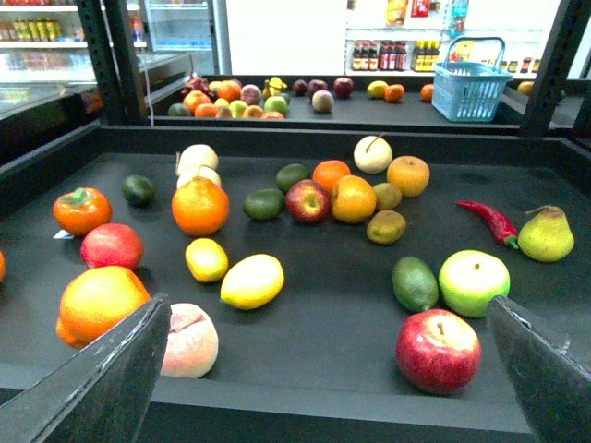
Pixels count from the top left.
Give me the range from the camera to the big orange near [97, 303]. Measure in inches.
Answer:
15.5 in, roughly.
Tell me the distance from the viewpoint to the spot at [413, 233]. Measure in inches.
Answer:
It's about 26.3 in away.
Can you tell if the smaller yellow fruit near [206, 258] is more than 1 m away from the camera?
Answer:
No
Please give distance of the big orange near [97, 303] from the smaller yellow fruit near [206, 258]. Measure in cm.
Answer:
The distance is about 17.1 cm.
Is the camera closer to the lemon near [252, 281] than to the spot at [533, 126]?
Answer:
Yes
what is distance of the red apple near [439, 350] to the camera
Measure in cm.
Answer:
35.7 cm from the camera.
